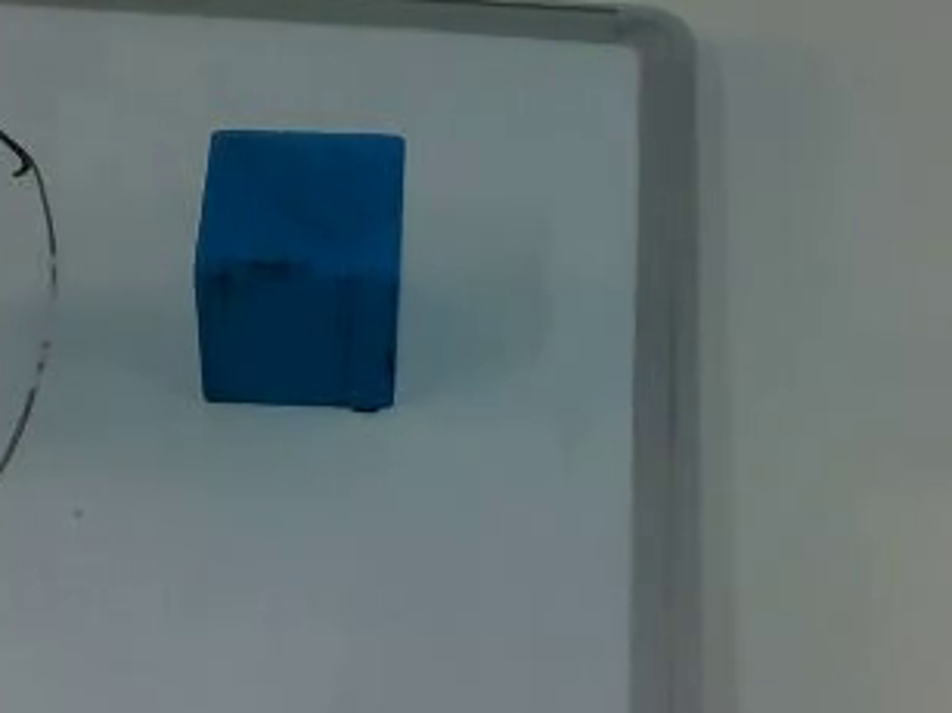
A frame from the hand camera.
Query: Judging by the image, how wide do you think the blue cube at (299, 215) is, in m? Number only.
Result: 0.048
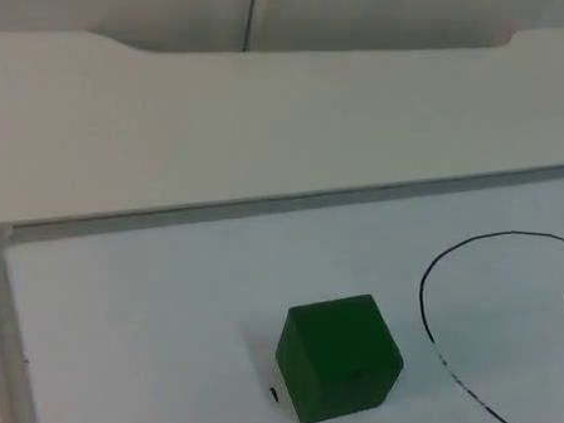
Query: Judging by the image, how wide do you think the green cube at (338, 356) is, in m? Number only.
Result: 0.067
